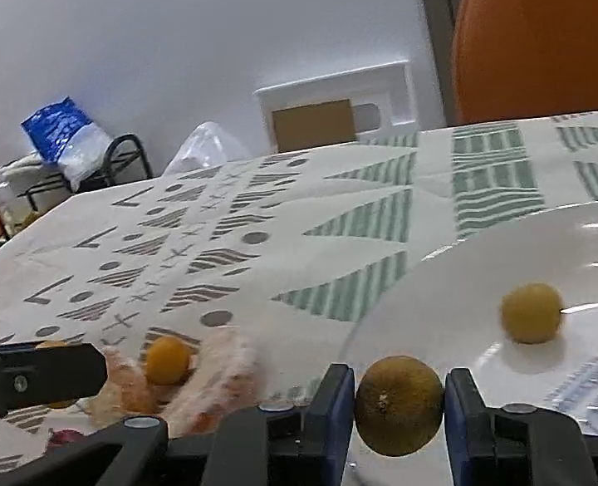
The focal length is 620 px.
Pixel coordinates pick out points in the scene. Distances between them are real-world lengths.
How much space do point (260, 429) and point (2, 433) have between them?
0.943ft

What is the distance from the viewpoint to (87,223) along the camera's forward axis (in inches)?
22.88

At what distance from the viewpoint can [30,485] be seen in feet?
0.248

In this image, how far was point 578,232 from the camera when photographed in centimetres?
26.9

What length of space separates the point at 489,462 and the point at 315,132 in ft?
5.722

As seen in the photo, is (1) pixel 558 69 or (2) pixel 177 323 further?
(1) pixel 558 69

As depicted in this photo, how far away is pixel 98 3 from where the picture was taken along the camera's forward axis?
6.075ft

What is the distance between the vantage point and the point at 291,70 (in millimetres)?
1787

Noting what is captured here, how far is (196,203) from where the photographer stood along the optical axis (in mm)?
537

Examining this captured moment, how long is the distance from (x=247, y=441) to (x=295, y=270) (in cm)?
28.7

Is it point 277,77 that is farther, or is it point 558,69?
point 277,77

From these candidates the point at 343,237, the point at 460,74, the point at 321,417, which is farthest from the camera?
the point at 460,74

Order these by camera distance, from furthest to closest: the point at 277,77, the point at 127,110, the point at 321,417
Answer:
the point at 127,110 → the point at 277,77 → the point at 321,417

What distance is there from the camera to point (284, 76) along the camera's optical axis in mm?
1803

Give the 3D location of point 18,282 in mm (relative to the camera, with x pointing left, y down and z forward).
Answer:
(248, 34, 505)

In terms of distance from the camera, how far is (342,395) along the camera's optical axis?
117 millimetres

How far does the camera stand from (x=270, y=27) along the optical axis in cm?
174.0

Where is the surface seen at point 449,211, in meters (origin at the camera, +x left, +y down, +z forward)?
(-0.095, -0.020, 0.385)

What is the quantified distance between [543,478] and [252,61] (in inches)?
72.33

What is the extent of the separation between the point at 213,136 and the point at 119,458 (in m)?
1.751

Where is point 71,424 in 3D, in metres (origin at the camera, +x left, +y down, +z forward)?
(0.124, 0.095, 0.306)

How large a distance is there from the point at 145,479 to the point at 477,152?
0.427 m
